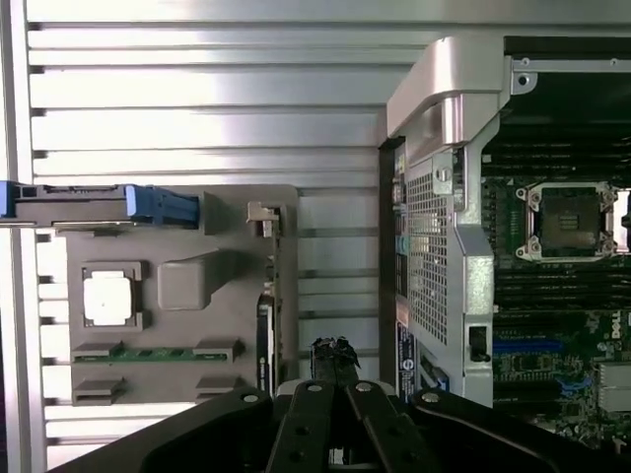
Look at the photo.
From the lens, the gpu near (264, 338) is about 29.8 cm away.
Of pixel (400, 436) and the silver bracket near (260, 216), the more distant from the viewpoint is the silver bracket near (260, 216).
Pixel (555, 305) lies at roughly 36.5 cm from the camera.
In this image, the depth of pixel (557, 67) is roughly 21.0 cm.
Relative to the camera, pixel (123, 371) sits at a depth of 36.8 cm.
